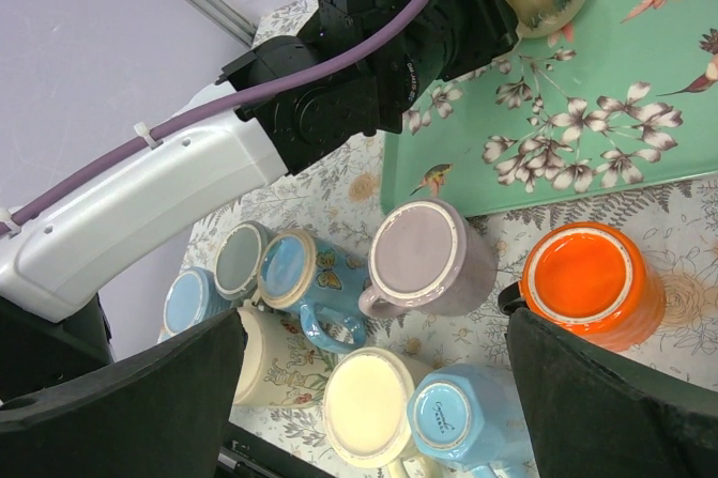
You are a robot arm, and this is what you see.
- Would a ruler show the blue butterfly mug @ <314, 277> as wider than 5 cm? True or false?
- true
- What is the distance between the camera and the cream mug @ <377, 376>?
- 39.7 cm
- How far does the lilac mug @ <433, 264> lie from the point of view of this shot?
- 39.6 cm
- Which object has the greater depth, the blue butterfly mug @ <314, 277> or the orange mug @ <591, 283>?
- the blue butterfly mug
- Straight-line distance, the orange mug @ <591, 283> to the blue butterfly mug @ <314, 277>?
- 24.5 cm
